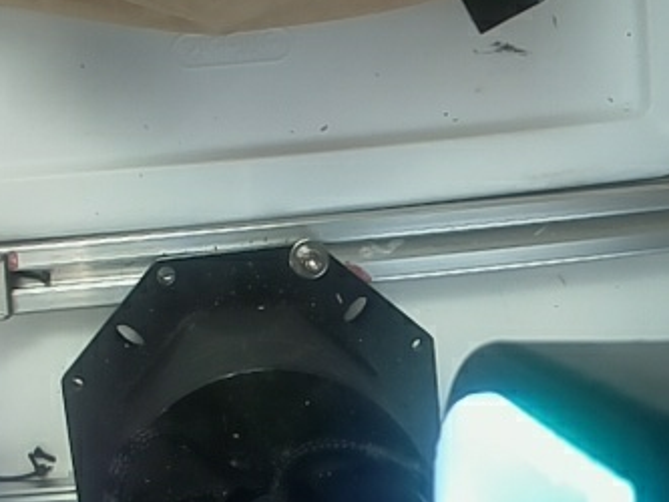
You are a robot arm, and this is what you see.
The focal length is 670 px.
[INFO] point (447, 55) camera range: 12in.
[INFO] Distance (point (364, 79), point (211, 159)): 3in.
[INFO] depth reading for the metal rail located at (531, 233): 12in.
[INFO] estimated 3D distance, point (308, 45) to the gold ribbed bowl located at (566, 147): No gold ribbed bowl visible.
